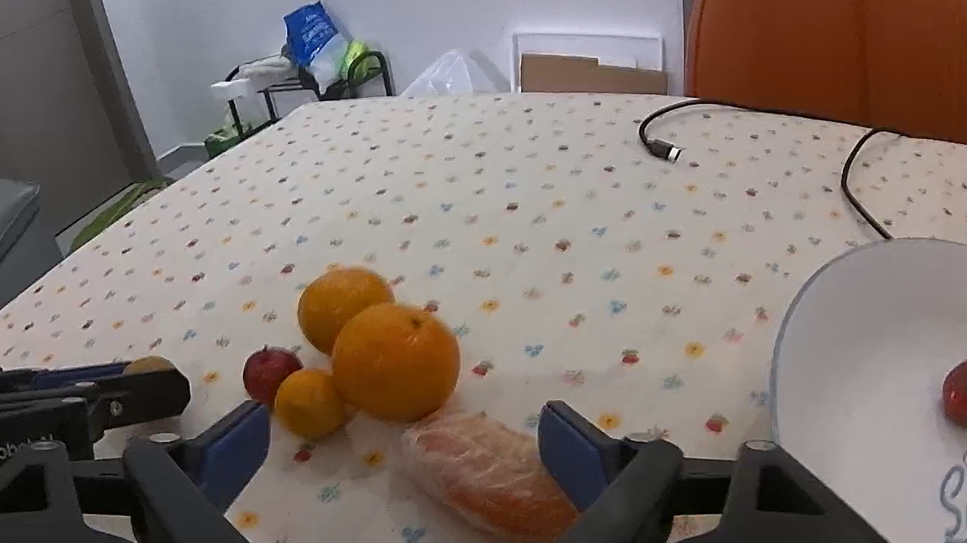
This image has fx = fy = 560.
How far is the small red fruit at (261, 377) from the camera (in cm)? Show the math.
Physical size: about 2.3 cm
Edges: (248, 394), (286, 349)
Size in the image = sqrt((286 - 248)^2 + (394 - 349)^2) = 59 px
Depth = focal length * physical size / size in the image = 560 * 2.3 / 59 = 21.8 cm
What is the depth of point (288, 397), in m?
0.187
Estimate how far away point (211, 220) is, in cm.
36.4
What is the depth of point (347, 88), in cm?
183.6
